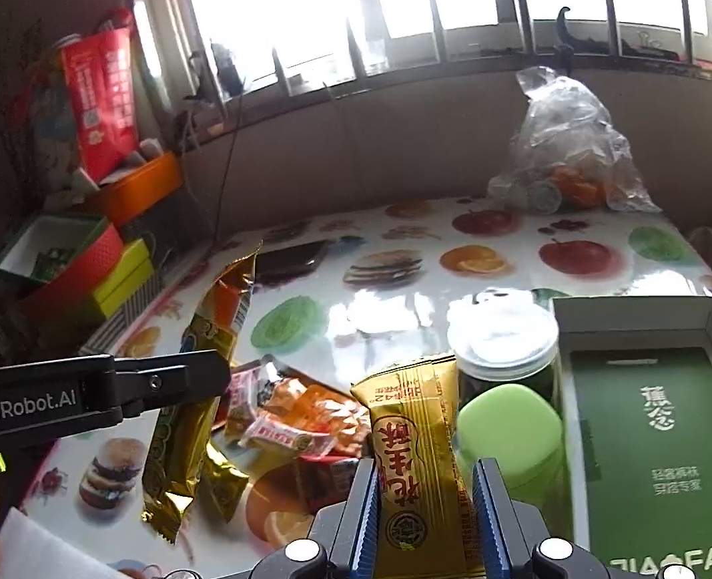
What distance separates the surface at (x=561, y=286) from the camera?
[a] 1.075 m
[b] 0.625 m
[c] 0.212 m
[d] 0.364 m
d

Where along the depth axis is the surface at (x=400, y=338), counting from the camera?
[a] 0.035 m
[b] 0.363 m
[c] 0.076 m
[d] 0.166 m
b

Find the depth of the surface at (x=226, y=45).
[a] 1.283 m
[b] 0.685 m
b

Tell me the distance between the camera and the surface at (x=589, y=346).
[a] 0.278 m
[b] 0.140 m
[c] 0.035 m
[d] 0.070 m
a

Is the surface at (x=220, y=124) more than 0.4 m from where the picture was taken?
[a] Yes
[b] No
a

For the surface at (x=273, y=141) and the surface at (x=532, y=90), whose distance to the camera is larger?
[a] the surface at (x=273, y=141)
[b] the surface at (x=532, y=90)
a

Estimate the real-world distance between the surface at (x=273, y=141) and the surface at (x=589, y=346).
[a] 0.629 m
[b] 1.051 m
a

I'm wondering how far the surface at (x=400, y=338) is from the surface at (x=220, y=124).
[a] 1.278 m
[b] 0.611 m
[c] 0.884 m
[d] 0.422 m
b

